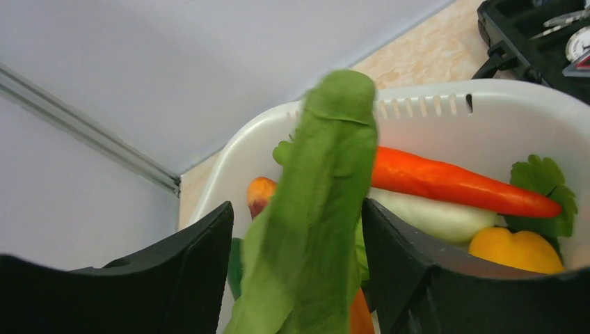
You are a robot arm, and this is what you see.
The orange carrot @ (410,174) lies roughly 0.166 meters from the fingertips.
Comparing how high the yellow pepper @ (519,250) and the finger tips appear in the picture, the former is lower.
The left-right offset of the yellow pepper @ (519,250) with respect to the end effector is 0.171 meters to the right.
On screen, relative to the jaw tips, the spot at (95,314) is lower.
